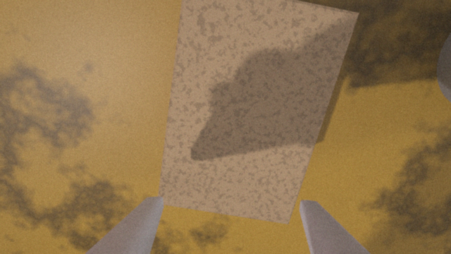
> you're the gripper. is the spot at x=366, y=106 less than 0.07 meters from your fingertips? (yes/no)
No
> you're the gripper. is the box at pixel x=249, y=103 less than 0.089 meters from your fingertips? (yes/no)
Yes
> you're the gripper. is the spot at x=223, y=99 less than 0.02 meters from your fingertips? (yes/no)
No
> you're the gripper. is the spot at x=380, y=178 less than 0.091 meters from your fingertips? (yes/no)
No
